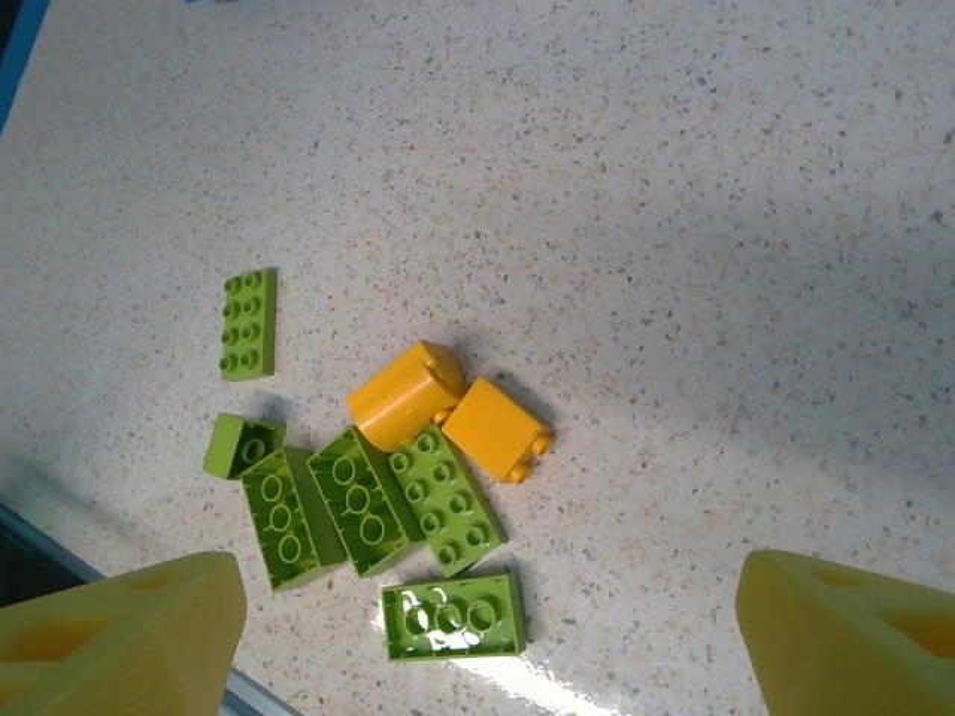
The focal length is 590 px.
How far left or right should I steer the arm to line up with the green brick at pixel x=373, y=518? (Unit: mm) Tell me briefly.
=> Should be 51 mm to the left.
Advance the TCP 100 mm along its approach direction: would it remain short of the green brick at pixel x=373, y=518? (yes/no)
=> Yes.
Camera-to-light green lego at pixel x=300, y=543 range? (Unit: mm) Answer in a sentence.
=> The camera is 280 mm from the light green lego at pixel x=300, y=543.
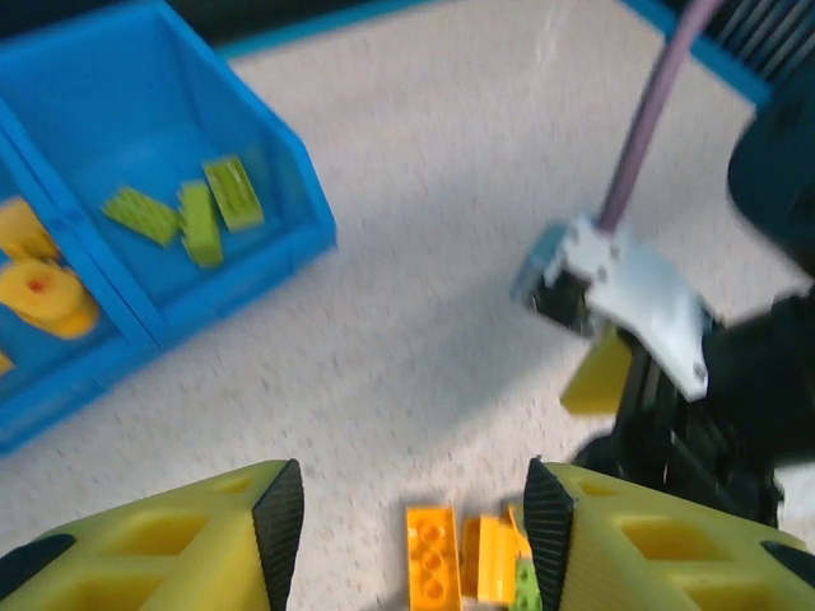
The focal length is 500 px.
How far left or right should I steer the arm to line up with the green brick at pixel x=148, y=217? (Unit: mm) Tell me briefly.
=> Should be 227 mm to the left.
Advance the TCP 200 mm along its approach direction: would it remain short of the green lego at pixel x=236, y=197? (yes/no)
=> Yes.
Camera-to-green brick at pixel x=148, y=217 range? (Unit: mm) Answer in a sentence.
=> The camera is 417 mm from the green brick at pixel x=148, y=217.
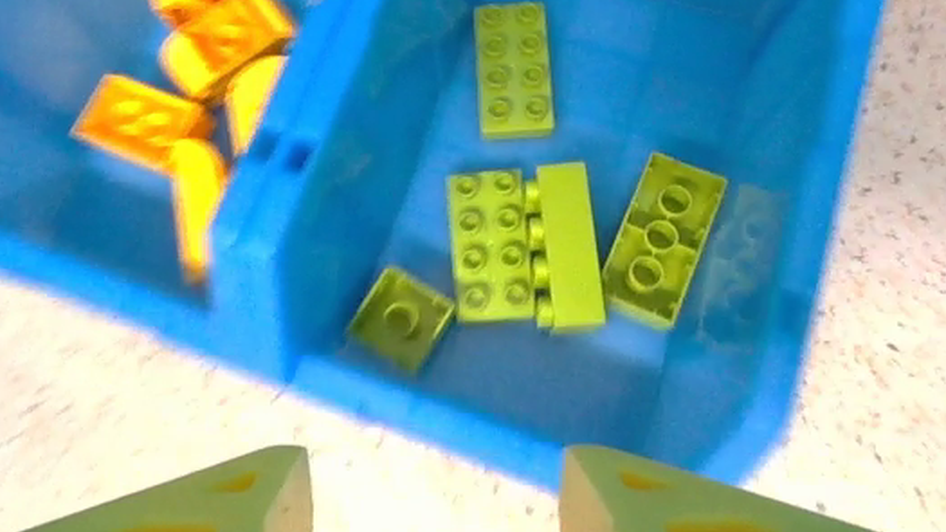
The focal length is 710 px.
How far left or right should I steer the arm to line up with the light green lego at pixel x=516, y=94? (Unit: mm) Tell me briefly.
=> Should be 38 mm to the right.
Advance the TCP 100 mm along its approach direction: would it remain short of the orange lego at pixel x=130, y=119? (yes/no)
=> Yes.
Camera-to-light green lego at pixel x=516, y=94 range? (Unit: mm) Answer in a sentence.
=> The camera is 313 mm from the light green lego at pixel x=516, y=94.
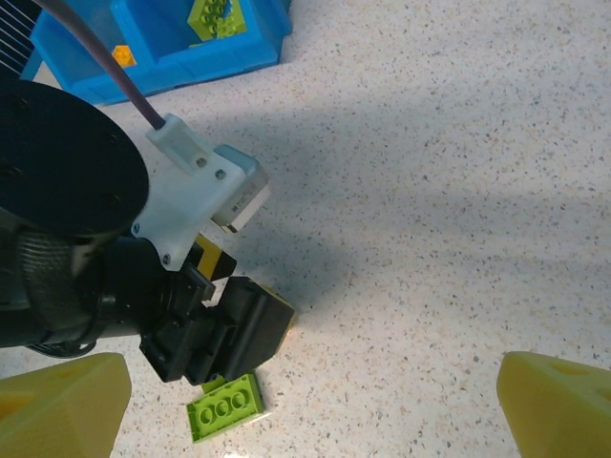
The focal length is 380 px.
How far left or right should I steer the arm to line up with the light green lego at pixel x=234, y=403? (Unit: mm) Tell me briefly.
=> Should be 60 mm to the left.
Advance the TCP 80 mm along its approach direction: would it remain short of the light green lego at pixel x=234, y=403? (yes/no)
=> Yes.
